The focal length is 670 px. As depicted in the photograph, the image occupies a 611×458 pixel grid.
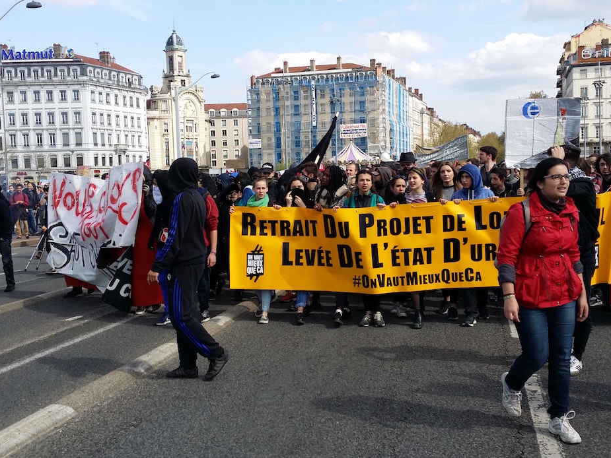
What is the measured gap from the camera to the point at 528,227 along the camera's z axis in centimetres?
439

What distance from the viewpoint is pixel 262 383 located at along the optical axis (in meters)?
5.86

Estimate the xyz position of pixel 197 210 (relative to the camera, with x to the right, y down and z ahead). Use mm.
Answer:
(-932, -156, 5786)

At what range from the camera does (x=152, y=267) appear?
5.77m

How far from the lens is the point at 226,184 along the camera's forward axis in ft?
47.5

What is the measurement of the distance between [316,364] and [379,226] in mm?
2453

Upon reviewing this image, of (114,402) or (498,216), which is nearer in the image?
(114,402)

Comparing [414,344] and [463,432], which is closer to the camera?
[463,432]

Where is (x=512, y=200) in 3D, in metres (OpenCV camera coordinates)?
(2.50, -0.34, 8.20)

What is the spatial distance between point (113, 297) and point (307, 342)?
3100mm

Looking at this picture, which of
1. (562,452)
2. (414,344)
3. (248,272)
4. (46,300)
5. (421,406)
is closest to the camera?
(562,452)

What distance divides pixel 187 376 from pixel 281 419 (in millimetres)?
1409

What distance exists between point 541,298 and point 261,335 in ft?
13.2

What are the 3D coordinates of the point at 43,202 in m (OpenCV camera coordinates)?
(-7.30, -0.73, 18.72)

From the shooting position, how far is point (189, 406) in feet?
17.4

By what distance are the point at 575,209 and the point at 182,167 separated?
3.15 meters

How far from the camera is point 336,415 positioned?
5015 mm

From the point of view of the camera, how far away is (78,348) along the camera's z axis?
731 centimetres

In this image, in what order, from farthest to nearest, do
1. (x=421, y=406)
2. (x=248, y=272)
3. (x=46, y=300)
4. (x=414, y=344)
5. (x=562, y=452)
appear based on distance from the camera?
(x=46, y=300) > (x=248, y=272) > (x=414, y=344) > (x=421, y=406) > (x=562, y=452)

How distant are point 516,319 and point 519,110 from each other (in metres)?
8.37

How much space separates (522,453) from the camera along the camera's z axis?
4298 mm

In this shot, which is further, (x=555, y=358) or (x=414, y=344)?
(x=414, y=344)

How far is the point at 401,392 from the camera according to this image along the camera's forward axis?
551 centimetres
